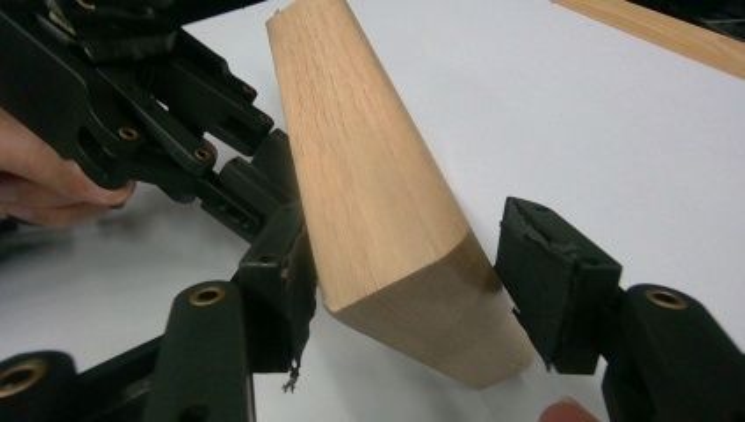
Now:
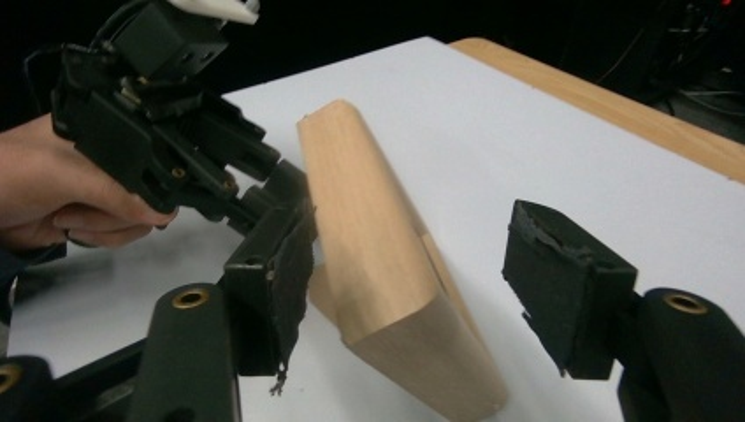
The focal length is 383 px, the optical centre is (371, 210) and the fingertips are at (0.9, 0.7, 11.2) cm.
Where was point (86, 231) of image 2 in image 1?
[23, 206]
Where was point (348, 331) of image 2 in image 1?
[334, 295]
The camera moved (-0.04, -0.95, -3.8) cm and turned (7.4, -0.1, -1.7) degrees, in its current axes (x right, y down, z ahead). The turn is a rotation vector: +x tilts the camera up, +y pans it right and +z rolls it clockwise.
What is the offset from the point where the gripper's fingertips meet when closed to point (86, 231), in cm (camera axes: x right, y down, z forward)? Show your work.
Same point in image 1: (23, 206)
Lens distortion: small
Corrected for the turn = (23, 206) rotated by (-7.4, 0.1, 1.7) degrees = (22, 245)
Disparity in x = 22 - 86 = -64 px
Pixels from centre = 22 - 371 = -349 px
Depth = (focal length * move right - pixels from centre * move ahead) / disparity = (383 * (-0.04) - (-349) * (-3.8)) / (-64) = (-15.32 - 1326.2) / (-64) = -1341.52 / (-64) = 21.0 cm
Right of the camera ~ -15.8 cm
Down from the camera ~ 1.2 cm
From the fingertips = (right, down, depth) - fingertips = (-15.8, 1.2, 21.0) - (0.9, 0.7, 11.2) = (-16.7, 0.5, 9.8) cm
Would closing now pinch that exact spot? no
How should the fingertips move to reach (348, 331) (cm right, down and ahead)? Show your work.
Same point in image 1: (334, 295)
Lens distortion: small
Corrected for the turn = (334, 295) rotated by (-7.4, 0.1, 1.7) degrees = (330, 348)
Disparity in x = 330 - 348 = -18 px
Pixels from centre = 330 - 371 = -41 px
Depth = (focal length * move right - pixels from centre * move ahead) / disparity = (383 * (-0.04) - (-41) * (-3.8)) / (-18) = (-15.32 - 155.8) / (-18) = -171.12 / (-18) = 9.5 cm
Right of the camera = (x - centre x) * depth / focal length = (348 - 371) * 9.5 / 383 = -0.6 cm
Down from the camera = (y - centre y) * depth / focal length = (331 - 210) * 9.5 / 383 = 3.0 cm
From the fingertips = (right, down, depth) - fingertips = (-0.6, 3.0, 9.5) - (0.9, 0.7, 11.2) = (-1.5, 2.3, -1.7) cm
Would closing now pinch that exact spot? maybe
